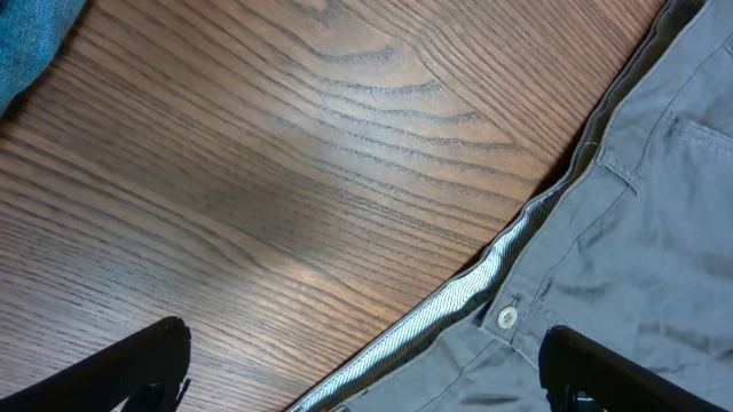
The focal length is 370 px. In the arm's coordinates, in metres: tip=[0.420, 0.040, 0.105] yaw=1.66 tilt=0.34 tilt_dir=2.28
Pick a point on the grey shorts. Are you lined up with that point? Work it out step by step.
Grey shorts: at (607, 263)
Where the gripper would land: (307, 217)
Offset right in the picture ≈ 0.217 m
Offset up in the picture ≈ -0.051 m
Picture right, in the arm's axes = (cos(yaw), sin(yaw)) = (cos(1.66), sin(1.66)) = (-0.089, 0.996)
Picture up, in the arm's axes = (-sin(yaw), cos(yaw)) = (-0.996, -0.089)
Move = offset right × picture right + offset up × picture up = 0.217 × (-0.089, 0.996) + (-0.051) × (-0.996, -0.089) = (0.031, 0.221) m
New position = tip + move = (0.420, 0.040) + (0.031, 0.221) = (0.451, 0.261) m
Length of the move = √(0.031² + 0.221²) = 0.223 m
Lined up (within 0.02 m)? 0.223 ≥ 0.02, so no
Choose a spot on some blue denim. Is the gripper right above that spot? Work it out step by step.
Blue denim: at (37, 21)
Where the gripper would land: (307, 217)
Offset right in the picture ≈ -0.096 m
Offset up in the picture ≈ 0.086 m
Picture right, in the arm's axes = (cos(yaw), sin(yaw)) = (cos(1.66), sin(1.66)) = (-0.089, 0.996)
Picture up, in the arm's axes = (-sin(yaw), cos(yaw)) = (-0.996, -0.089)
Move = offset right × picture right + offset up × picture up = -0.096 × (-0.089, 0.996) + 0.086 × (-0.996, -0.089) = (-0.077, -0.103) m
New position = tip + move = (0.420, 0.040) + (-0.077, -0.103) = (0.343, -0.063) m
Length of the move = √((-0.077)² + (-0.103)²) = 0.129 m
Lined up (within 0.02 m)? 0.129 ≥ 0.02, so no
